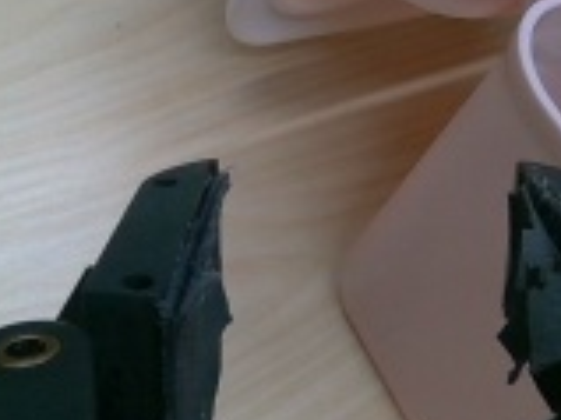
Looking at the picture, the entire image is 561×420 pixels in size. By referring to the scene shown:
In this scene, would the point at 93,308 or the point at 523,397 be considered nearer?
the point at 93,308

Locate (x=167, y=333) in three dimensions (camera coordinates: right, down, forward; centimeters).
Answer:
(-1.1, 1.2, 7.3)

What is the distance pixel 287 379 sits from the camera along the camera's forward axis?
0.25m

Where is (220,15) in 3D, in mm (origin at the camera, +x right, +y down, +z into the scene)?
(-25, -80, 316)

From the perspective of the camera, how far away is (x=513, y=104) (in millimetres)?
167

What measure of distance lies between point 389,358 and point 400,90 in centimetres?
12.9

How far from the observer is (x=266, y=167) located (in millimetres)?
286

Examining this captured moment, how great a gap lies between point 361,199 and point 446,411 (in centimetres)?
9.2

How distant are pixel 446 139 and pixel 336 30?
12.0 centimetres

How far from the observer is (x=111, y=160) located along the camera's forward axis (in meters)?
0.27

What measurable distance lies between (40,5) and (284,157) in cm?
10.8

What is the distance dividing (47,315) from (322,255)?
96 mm

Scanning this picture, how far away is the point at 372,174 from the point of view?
299 mm

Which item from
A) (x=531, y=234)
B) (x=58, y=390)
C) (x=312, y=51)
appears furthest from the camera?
(x=312, y=51)

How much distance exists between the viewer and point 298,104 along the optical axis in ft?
1.00

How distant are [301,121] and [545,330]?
0.732 feet

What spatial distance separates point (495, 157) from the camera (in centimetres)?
17.9

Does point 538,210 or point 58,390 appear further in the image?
point 538,210

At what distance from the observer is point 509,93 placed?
168 mm

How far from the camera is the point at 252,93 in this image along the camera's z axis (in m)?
0.30

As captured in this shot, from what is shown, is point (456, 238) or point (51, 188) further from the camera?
point (51, 188)

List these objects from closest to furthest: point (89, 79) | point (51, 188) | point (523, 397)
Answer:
point (523, 397)
point (51, 188)
point (89, 79)

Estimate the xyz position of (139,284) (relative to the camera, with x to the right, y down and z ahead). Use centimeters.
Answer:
(-1.4, 0.7, 7.6)
